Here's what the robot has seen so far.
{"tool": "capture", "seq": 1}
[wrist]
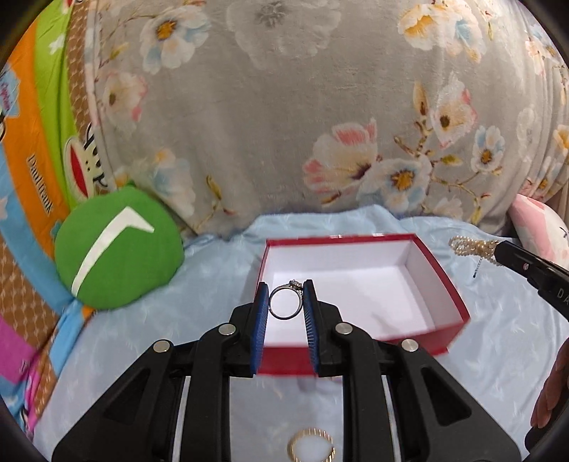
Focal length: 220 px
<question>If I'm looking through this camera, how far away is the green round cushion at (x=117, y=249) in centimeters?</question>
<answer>39.1</answer>
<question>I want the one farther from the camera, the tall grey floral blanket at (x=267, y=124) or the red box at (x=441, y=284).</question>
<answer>tall grey floral blanket</answer>
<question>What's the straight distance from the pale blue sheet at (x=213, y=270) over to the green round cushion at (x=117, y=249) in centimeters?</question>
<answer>23.8</answer>
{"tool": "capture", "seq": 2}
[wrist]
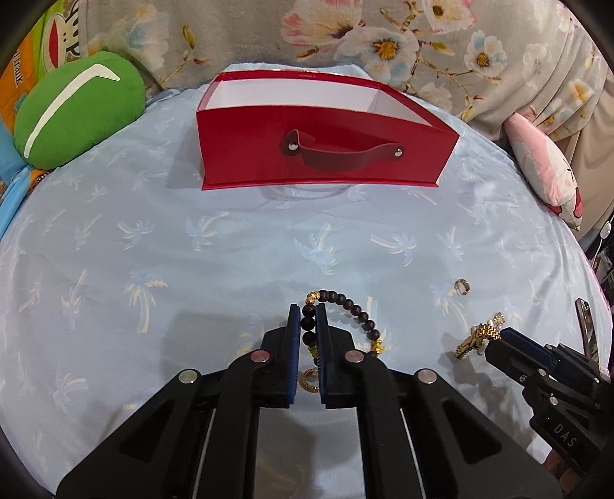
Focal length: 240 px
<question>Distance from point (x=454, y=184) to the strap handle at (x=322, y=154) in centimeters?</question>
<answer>26.5</answer>
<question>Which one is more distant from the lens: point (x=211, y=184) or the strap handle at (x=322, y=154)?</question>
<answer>point (x=211, y=184)</answer>
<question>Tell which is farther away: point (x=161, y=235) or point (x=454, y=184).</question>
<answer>point (x=454, y=184)</answer>
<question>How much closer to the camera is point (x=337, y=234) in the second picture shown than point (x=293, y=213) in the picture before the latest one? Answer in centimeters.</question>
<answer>35.0</answer>
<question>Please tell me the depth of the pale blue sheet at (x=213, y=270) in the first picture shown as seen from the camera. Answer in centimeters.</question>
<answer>47.5</answer>
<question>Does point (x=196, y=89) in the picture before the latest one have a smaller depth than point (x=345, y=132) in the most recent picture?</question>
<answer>no</answer>
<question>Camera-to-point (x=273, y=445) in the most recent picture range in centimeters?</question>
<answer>10.6</answer>
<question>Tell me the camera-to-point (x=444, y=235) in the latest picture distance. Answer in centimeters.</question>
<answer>24.4</answer>
